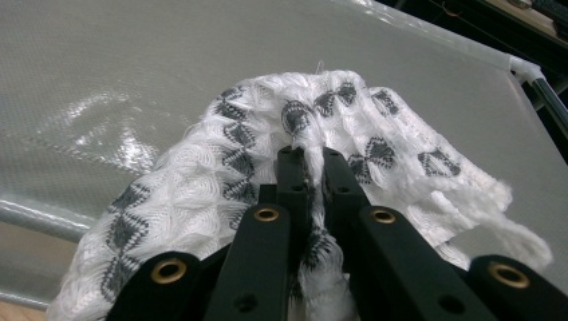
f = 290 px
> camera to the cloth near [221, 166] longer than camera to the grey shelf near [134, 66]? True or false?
False.
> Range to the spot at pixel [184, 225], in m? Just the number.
0.095
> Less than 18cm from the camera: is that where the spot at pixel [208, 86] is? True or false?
False.
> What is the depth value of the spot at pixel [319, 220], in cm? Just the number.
8.7
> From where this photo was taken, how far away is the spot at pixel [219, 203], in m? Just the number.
0.105
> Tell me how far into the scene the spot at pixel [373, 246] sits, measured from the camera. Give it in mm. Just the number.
64
